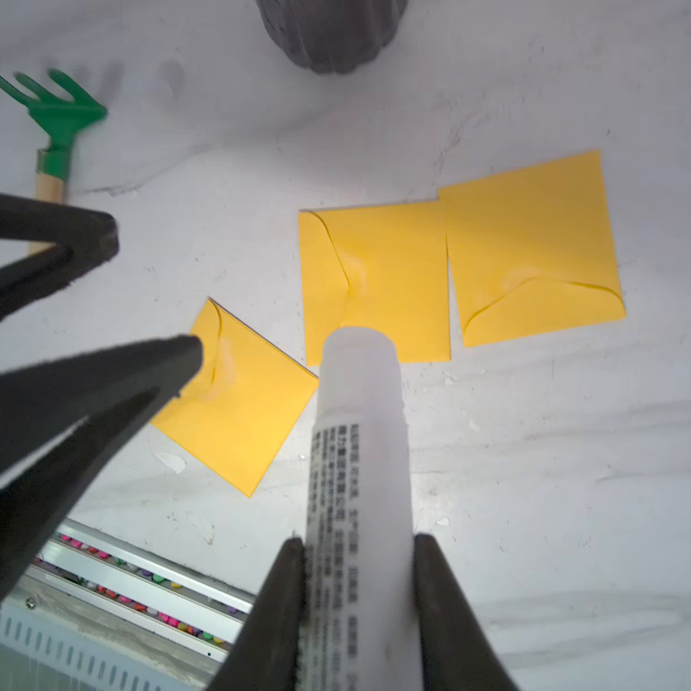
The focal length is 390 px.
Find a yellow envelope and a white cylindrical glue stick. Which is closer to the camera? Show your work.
Yellow envelope: at (233, 416), depth ≈ 31.3 cm
White cylindrical glue stick: at (360, 625), depth ≈ 6.9 cm
Compare the depths: 6.9 < 31.3
Closer to the camera: white cylindrical glue stick
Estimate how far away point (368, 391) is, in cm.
9.6
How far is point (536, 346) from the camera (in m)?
0.28
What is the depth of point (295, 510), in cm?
31.2
